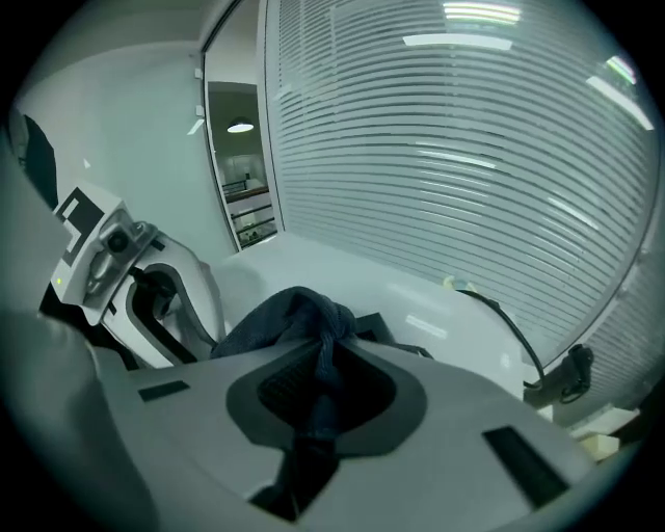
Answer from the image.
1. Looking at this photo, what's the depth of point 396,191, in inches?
13.5 in
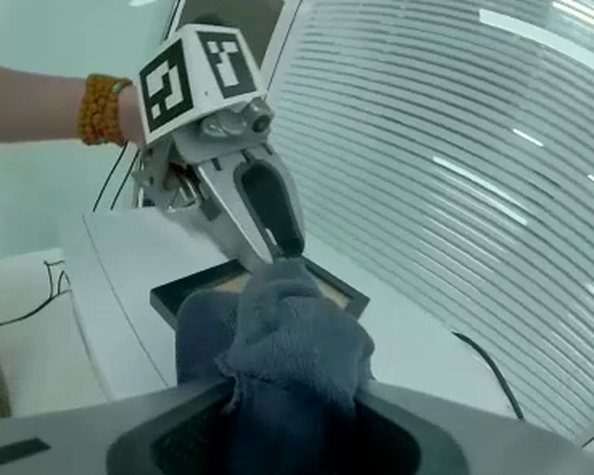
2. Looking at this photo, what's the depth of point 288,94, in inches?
23.3 in
